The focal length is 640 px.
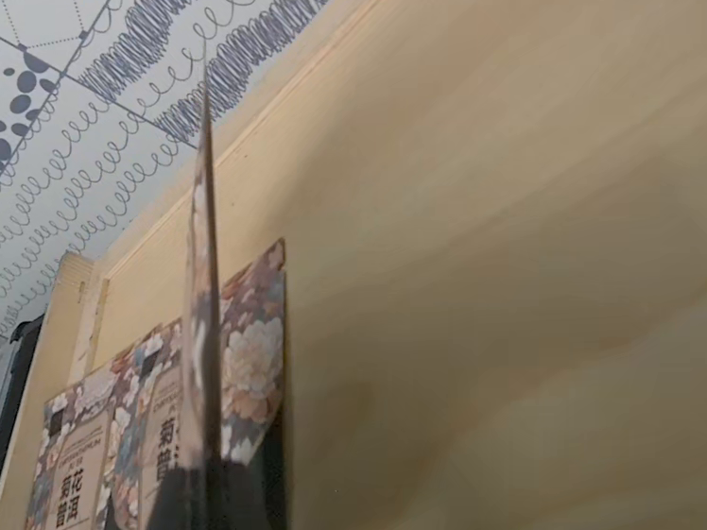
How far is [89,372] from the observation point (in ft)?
0.85

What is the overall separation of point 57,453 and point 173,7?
0.21 meters

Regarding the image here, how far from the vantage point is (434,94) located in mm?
150

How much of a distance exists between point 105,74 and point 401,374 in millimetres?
305

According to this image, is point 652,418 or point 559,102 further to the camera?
point 559,102

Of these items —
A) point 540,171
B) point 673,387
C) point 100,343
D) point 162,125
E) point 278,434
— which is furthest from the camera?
point 162,125

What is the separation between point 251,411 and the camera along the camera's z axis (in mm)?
156

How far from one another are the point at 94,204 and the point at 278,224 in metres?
0.33

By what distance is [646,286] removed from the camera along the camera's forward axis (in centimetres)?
10.1

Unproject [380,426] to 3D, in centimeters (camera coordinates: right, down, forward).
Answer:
(0.3, 2.6, 12.6)

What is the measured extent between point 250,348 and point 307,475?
0.04 meters

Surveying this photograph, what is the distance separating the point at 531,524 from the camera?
4.01 inches

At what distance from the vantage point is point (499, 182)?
125 mm

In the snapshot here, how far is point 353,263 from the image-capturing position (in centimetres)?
14.9

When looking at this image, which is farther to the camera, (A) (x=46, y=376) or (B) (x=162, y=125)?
(B) (x=162, y=125)

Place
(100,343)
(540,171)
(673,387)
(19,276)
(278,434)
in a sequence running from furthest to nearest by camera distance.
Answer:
(19,276)
(100,343)
(278,434)
(540,171)
(673,387)

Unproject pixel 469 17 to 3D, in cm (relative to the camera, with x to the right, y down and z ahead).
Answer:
(2.6, -5.4, 15.0)

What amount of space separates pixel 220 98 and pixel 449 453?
30.5 cm

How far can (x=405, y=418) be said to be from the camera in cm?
12.3

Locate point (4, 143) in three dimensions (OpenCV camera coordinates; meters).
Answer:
(-0.245, -0.077, 0.402)

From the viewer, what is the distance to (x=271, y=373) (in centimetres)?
15.7

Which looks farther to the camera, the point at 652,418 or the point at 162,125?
the point at 162,125
